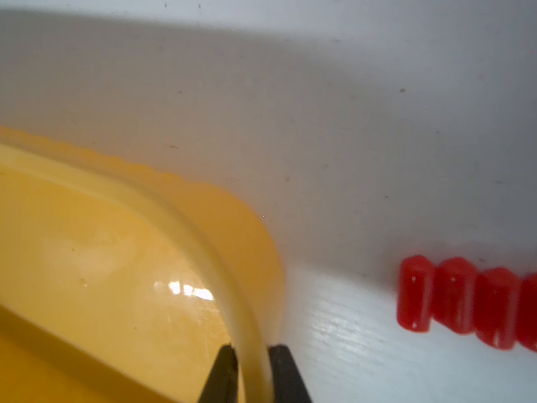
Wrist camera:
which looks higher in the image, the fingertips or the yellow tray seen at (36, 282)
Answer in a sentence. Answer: The yellow tray seen at (36, 282) is higher in the image.
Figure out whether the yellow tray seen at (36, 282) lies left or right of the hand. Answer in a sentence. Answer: From the hand's current position, the yellow tray is to the left.
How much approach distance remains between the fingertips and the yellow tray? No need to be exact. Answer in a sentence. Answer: The yellow tray lies ahead of the gripper tips, along the gripper axis, by 0.08 metres.
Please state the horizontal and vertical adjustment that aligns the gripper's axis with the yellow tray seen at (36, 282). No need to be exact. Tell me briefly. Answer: Go 0.13 metres left and 0.04 metres down.
